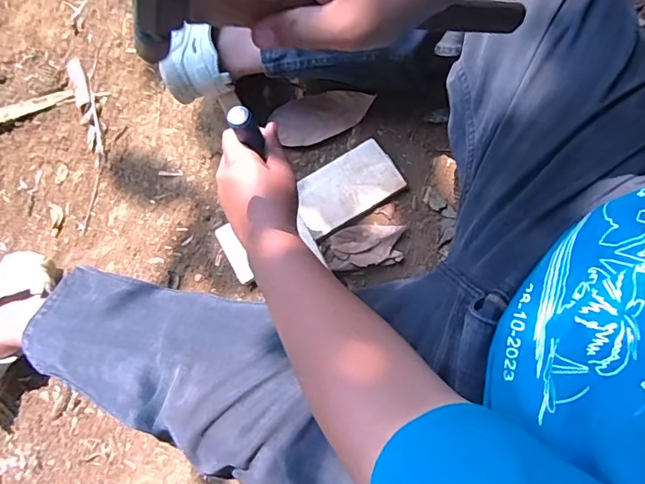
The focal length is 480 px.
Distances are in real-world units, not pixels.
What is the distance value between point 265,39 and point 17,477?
0.963 metres

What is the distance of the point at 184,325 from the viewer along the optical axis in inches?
23.77

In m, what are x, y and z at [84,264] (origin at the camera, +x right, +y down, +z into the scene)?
(-0.389, 0.038, 0.799)

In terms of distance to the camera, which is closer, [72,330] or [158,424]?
[158,424]

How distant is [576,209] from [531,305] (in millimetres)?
140

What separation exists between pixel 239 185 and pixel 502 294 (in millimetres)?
261

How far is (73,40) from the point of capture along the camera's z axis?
858 millimetres

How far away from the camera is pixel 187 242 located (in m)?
0.743

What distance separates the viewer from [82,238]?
2.676 feet

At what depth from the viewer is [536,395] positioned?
30.0 centimetres

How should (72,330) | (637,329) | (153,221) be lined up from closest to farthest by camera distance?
1. (637,329)
2. (72,330)
3. (153,221)

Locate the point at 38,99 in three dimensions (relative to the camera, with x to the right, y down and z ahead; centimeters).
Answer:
(-49.3, -24.8, 85.0)

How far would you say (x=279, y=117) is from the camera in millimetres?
709

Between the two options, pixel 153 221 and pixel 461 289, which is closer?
pixel 461 289

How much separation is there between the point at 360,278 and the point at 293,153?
21.4 centimetres

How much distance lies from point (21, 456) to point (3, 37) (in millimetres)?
763

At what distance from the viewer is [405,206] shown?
686 mm

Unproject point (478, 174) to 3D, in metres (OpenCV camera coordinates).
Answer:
(0.163, -0.070, 0.497)

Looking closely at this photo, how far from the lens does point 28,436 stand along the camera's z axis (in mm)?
828

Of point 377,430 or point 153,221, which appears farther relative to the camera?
point 153,221

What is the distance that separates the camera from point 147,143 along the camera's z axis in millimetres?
782

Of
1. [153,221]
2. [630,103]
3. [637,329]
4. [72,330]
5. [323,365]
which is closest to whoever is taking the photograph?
[637,329]
